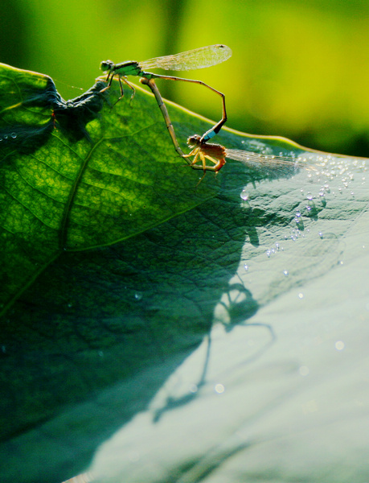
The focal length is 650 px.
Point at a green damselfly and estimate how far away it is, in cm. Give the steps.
Location: (174, 65)
Endpoints: (100, 67), (224, 60)
Size in pixels = √((224 − 100)² + (67 − 60)²) = 124 px
Real size ≈ 2.2 cm
Distance from the camera = focal length × real size / size in pixels = 650 × 2.2 / 124 = 11.5 cm
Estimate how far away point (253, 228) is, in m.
0.076
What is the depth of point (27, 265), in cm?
7.1
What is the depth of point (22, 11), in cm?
12.6
